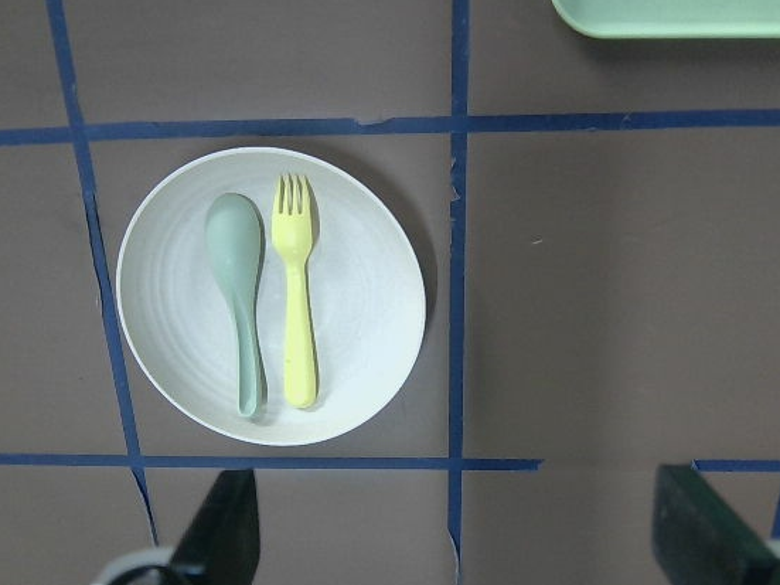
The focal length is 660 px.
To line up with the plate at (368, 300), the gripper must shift left.
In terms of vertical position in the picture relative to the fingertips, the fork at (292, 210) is further up.
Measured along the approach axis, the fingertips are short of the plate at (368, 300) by 286 millimetres.
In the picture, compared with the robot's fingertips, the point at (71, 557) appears lower.
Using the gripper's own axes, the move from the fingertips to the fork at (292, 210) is 89 millimetres to the left, 53 millimetres up and 269 millimetres forward.
